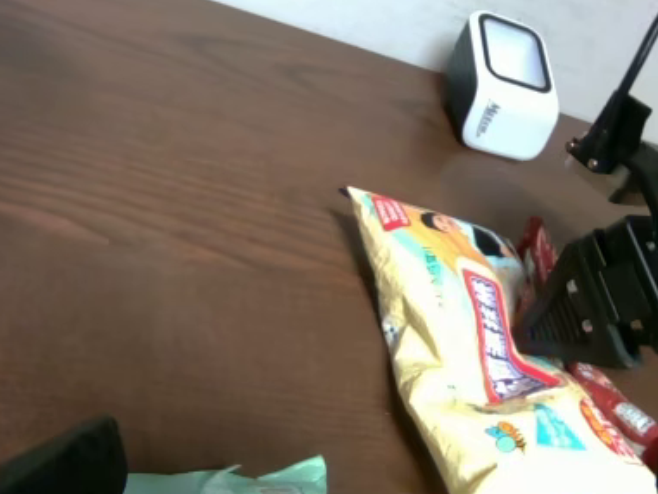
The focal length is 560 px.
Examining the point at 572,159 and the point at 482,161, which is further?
the point at 482,161

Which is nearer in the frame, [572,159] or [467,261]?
[572,159]

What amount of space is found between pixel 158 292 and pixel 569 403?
211 mm

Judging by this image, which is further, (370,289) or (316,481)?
(370,289)

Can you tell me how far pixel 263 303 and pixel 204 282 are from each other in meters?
0.032

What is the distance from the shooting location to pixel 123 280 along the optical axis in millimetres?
286

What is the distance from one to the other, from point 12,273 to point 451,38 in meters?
0.467

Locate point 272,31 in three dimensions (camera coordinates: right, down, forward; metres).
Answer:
(-0.052, -0.202, 0.536)

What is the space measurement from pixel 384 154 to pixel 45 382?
0.952 ft

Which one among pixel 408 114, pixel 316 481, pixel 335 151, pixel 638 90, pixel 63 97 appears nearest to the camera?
pixel 316 481

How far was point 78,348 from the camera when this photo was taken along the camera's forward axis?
253 mm

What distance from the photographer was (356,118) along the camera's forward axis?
473 mm

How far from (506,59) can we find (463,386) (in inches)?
13.21

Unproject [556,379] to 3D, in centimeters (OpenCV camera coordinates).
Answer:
(12.1, 7.0, 28.6)

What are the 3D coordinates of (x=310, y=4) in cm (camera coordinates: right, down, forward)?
(-1.7, -23.5, 54.9)

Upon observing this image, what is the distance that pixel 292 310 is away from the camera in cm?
30.4

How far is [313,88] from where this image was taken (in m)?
0.483

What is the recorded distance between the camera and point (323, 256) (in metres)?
0.342

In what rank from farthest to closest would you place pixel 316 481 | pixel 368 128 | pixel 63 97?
pixel 368 128
pixel 63 97
pixel 316 481

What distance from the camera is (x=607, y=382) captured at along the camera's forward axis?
28.9 centimetres

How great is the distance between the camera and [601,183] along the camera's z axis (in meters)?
0.288

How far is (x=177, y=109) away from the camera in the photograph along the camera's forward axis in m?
0.400

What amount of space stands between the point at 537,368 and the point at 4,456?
0.786 ft
